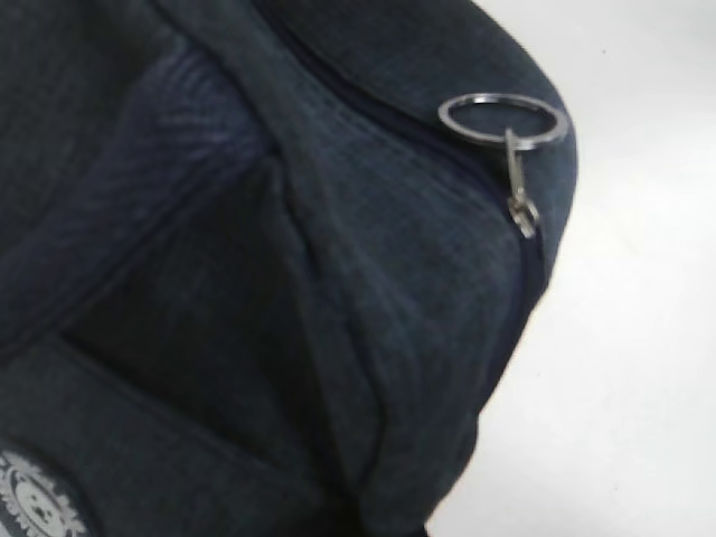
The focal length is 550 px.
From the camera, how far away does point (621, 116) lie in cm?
31.1

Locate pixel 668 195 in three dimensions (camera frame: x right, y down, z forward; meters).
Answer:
(0.170, -0.032, 0.306)

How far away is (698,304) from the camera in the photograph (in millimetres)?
300

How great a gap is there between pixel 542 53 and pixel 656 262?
0.435ft

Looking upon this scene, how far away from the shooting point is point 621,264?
0.988 ft

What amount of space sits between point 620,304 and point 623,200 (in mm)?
57

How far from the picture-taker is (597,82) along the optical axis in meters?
0.31

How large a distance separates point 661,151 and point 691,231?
0.05 metres

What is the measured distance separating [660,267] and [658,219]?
27 millimetres

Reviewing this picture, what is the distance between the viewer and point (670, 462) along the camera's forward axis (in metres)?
0.29

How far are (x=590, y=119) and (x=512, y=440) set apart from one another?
0.18 m

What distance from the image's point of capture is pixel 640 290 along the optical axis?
0.983 ft

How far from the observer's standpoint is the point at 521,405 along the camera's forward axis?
11.42 inches

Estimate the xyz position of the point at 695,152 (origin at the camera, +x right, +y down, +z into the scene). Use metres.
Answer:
(0.186, -0.056, 0.309)

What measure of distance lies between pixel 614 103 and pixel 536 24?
63 millimetres

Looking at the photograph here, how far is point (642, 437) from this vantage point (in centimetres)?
29.0

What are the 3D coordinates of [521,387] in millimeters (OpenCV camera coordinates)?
(85, 71, 291)

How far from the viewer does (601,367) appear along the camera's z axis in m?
0.29
